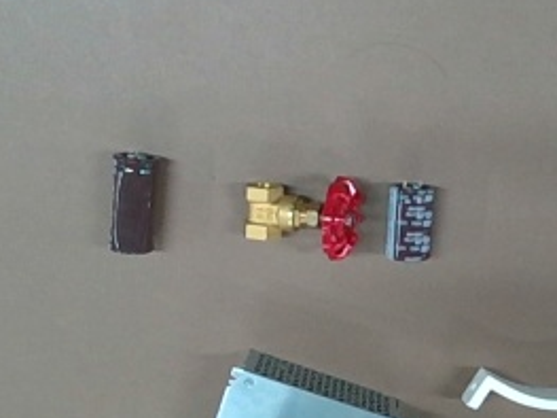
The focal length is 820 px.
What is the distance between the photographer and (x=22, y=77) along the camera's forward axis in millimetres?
551

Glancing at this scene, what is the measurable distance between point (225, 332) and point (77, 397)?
0.388 ft

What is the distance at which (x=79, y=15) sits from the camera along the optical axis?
0.539 meters

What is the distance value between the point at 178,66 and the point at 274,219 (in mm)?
115

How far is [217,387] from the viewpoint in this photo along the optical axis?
57.6cm

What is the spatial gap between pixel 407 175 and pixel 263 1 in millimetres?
142

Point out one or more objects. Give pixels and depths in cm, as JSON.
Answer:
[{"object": "capacitor", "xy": [134, 202], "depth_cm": 53.2}, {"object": "brass valve", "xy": [303, 217], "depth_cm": 51.8}]

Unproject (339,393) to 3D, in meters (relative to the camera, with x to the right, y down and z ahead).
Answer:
(0.041, 0.124, 0.543)

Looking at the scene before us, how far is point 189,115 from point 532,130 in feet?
0.726

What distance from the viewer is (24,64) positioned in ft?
1.801

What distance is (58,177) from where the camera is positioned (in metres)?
0.561

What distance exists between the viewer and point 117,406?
0.588m

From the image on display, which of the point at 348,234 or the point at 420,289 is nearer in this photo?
the point at 348,234

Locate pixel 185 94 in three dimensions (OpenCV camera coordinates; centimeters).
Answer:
(-5.9, -7.3, 54.0)

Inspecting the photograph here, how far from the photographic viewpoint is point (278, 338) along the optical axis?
22.23 inches

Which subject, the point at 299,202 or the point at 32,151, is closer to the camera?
the point at 299,202

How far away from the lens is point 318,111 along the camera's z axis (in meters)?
0.532

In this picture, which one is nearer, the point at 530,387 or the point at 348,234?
the point at 348,234
